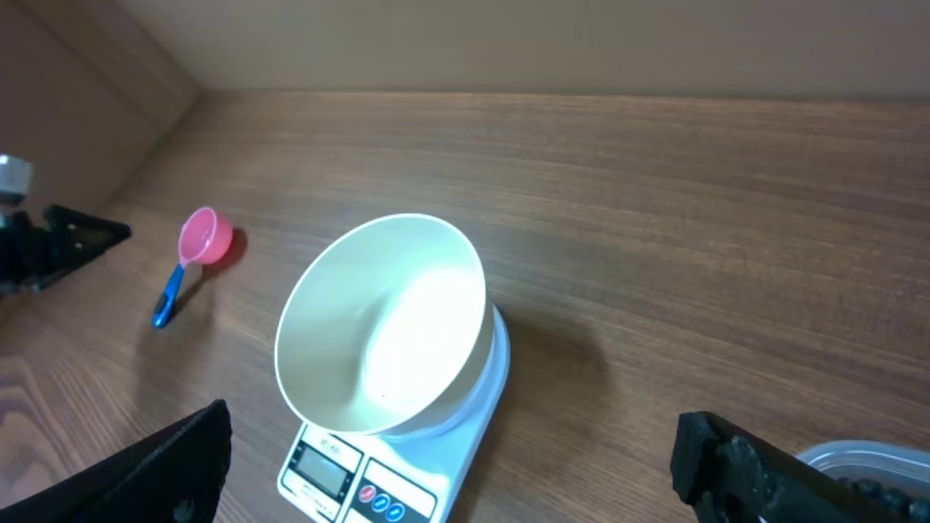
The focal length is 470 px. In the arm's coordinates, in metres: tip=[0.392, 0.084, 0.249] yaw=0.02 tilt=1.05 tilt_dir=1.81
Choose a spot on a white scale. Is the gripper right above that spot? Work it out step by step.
White scale: pixel (353, 478)
Spot straight below the gripper: below the image
Gap right in the image ~ -0.182 m
Gap up in the image ~ 0.034 m
Image right, in the arm's axes = (cos(yaw), sin(yaw)) = (cos(0.02), sin(0.02)) = (1.000, 0.020)
Image up, in the arm's axes = (-sin(yaw), cos(yaw)) = (-0.020, 1.000)
Move = gap right * image right + gap up * image up = -0.182 * (1.000, 0.020) + 0.034 * (-0.020, 1.000) = (-0.183, 0.030) m
New position = tip + move = (0.392, 0.084) + (-0.183, 0.030) = (0.209, 0.114) m
Distance to move = sqrt((-0.183)**2 + 0.030**2) = 0.185 m
Lined up (within 0.02 m)? 0.185 >= 0.02, so no
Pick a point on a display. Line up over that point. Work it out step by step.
Display: pixel (321, 471)
Spot straight below the gripper: below the image
Gap right in the image ~ -0.215 m
Gap up in the image ~ 0.041 m
Image right, in the arm's axes = (cos(yaw), sin(yaw)) = (cos(0.02), sin(0.02)) = (1.000, 0.020)
Image up, in the arm's axes = (-sin(yaw), cos(yaw)) = (-0.020, 1.000)
Move = gap right * image right + gap up * image up = -0.215 * (1.000, 0.020) + 0.041 * (-0.020, 1.000) = (-0.216, 0.037) m
New position = tip + move = (0.392, 0.084) + (-0.216, 0.037) = (0.176, 0.121) m
Distance to move = sqrt((-0.216)**2 + 0.037**2) = 0.219 m
Already lined up (within 0.02 m)? 0.219 >= 0.02, so no
